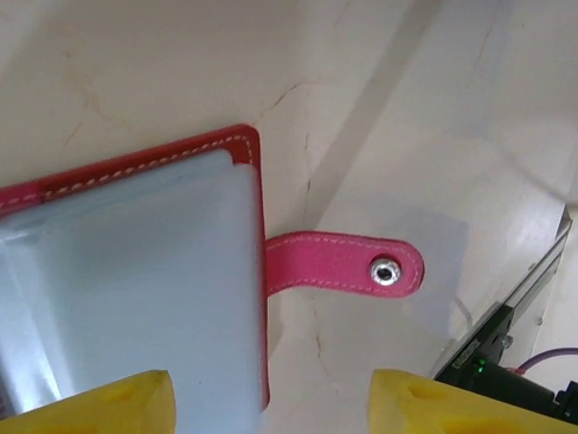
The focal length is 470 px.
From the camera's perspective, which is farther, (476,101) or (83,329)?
(476,101)

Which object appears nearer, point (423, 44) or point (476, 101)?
point (423, 44)

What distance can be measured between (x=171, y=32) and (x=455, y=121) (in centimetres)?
16.8

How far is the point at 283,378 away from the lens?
185 millimetres

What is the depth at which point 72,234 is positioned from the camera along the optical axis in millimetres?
90

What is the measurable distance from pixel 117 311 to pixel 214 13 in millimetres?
73

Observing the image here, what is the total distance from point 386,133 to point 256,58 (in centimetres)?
7.9

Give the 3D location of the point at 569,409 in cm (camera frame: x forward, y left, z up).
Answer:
(32.5, -19.1, -13.1)

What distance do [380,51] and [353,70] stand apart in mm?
16

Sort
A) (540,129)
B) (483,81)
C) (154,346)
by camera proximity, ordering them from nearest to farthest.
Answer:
(154,346), (483,81), (540,129)

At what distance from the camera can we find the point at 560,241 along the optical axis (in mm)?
574

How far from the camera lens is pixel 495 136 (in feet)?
0.929

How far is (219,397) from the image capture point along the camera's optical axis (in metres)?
0.140

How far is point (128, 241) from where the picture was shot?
0.100m

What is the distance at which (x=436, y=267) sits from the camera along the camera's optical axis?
0.905 feet

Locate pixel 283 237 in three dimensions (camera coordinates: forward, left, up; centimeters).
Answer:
(15.0, 0.2, -0.7)

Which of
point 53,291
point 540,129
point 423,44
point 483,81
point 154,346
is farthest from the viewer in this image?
point 540,129

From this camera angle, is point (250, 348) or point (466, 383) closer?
point (250, 348)

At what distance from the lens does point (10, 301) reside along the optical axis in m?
0.084

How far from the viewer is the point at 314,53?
0.458 ft

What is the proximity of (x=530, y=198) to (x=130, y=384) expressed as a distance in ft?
1.280

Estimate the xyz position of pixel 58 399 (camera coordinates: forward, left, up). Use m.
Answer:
(0.098, 0.050, -0.040)

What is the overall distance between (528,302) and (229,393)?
0.491 m
